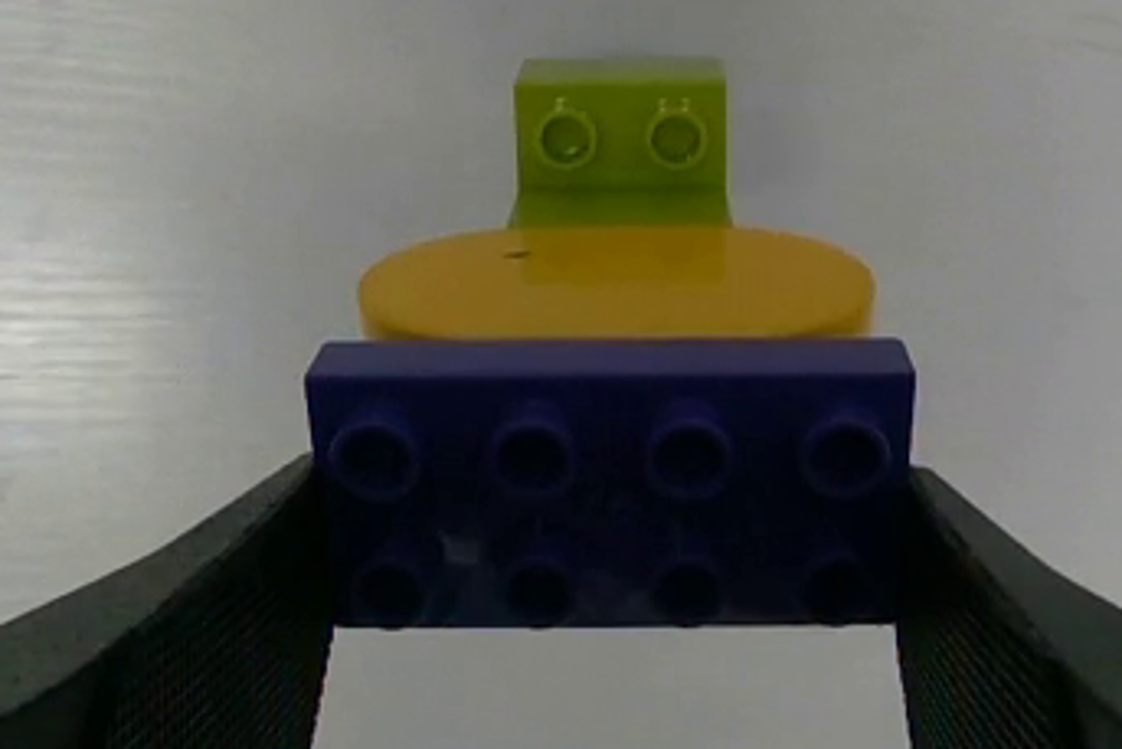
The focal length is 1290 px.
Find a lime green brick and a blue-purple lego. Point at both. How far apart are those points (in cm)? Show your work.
Lime green brick: pixel (596, 122), depth ≈ 18.5 cm
Blue-purple lego: pixel (511, 482), depth ≈ 12.9 cm
Offset across the image ≈ 4.6 cm
Depth offset = 18.5 − 12.9 = 5.6 cm
Total distance = √(offset across the image² + depth offset²) = √(4.6² + 5.6²) = 7.2 cm
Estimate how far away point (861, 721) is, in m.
0.355
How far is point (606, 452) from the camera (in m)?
0.131
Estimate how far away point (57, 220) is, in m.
0.256
